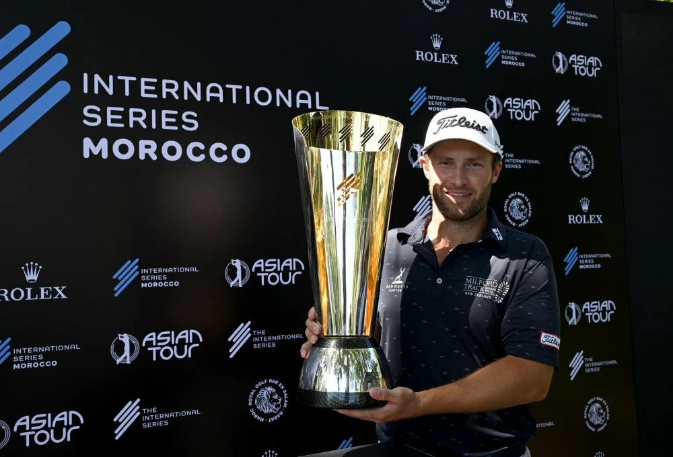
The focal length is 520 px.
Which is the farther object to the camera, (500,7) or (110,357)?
(500,7)

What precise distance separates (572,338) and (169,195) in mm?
2198

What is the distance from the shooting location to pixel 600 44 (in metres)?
3.00

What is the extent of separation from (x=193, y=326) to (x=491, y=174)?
4.43ft

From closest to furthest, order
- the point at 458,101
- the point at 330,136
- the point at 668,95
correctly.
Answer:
the point at 330,136 < the point at 458,101 < the point at 668,95

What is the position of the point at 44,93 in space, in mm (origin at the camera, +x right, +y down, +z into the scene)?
(-1117, -517, 1981)

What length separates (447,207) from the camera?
1.43 m

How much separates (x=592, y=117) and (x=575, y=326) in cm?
119

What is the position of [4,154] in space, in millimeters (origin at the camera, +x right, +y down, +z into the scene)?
(-1237, -274, 1927)

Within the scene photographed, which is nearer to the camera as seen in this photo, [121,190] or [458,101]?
[121,190]

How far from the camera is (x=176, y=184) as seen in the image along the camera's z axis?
84.4 inches

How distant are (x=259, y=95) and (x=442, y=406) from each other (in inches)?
63.4

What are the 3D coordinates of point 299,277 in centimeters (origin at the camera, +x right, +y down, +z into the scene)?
(-16, 22, 229)

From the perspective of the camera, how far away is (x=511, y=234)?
1432mm

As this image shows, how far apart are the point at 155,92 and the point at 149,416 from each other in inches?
51.4

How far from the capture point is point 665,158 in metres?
3.11

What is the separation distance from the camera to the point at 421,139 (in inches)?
101

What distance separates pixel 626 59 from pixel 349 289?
282 cm

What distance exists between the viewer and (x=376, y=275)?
1.15 meters

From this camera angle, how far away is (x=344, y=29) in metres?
2.43

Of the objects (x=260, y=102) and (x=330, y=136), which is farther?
(x=260, y=102)

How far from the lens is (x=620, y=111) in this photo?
3.03 metres

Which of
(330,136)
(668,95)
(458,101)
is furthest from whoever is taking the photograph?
(668,95)
